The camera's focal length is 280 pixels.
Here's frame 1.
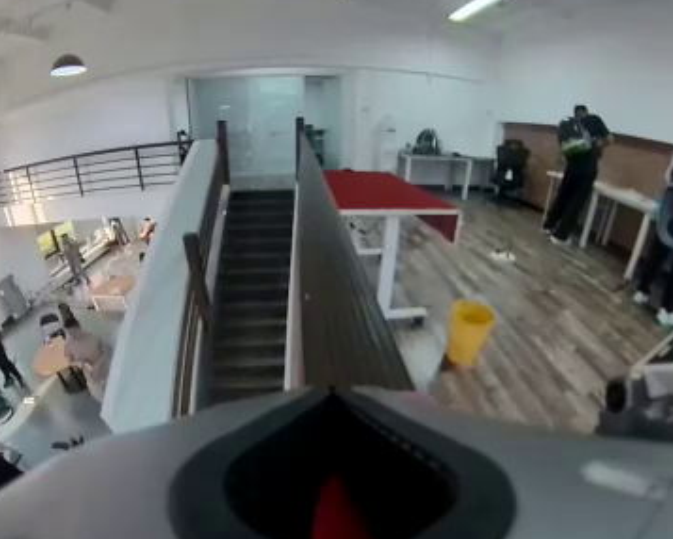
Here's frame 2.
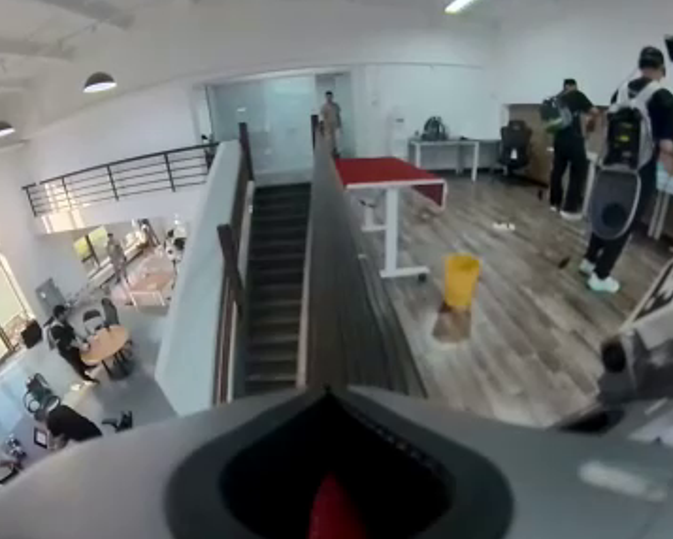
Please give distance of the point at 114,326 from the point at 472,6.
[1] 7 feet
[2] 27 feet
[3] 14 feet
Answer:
2
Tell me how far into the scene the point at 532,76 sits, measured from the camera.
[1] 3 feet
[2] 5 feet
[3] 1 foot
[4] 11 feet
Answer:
4
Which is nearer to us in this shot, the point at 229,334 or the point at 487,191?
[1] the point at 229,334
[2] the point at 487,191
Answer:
1
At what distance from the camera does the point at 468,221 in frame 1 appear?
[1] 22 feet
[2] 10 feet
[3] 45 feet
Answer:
2
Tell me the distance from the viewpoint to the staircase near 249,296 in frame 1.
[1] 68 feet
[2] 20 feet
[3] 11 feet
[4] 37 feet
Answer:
3
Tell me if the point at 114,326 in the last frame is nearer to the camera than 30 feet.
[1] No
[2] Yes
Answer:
2
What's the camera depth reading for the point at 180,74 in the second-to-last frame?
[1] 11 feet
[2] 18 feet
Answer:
1
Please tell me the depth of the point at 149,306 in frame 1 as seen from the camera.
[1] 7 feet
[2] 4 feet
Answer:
1
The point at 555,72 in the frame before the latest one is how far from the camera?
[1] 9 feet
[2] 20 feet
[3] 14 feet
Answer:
1
